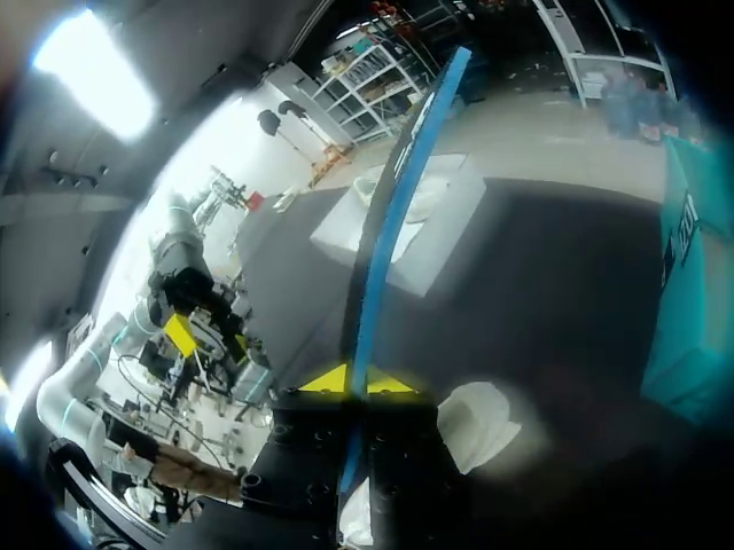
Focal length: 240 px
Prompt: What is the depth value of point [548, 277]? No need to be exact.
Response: 273 millimeters.

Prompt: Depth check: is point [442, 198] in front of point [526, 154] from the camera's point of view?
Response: Yes.

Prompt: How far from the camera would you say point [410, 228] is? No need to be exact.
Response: 554 millimeters.

